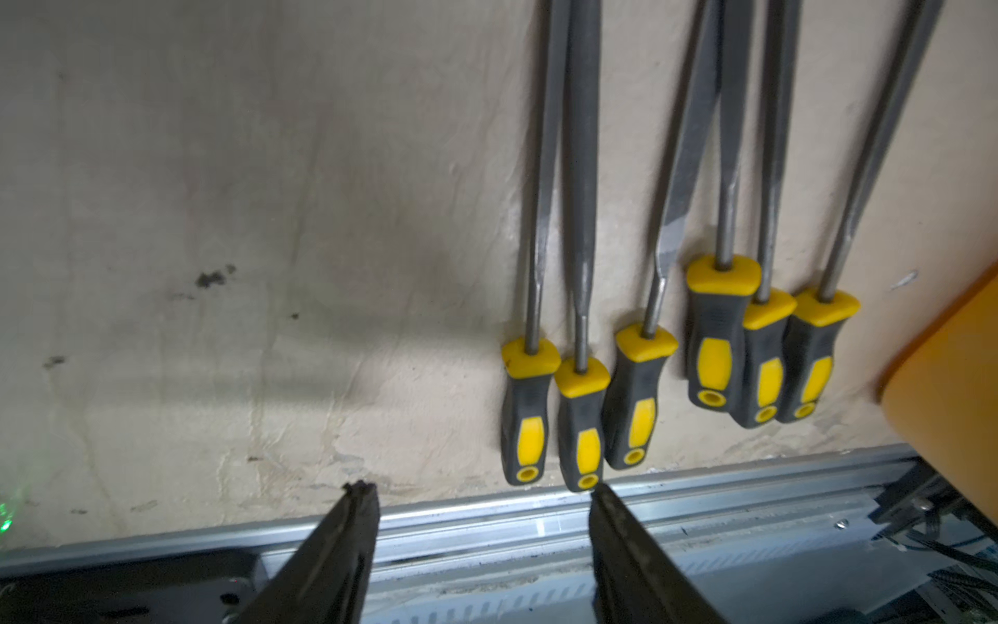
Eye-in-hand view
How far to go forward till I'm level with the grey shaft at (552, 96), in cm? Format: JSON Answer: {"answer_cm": 1.9}
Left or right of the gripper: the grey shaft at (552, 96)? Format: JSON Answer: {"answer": "right"}
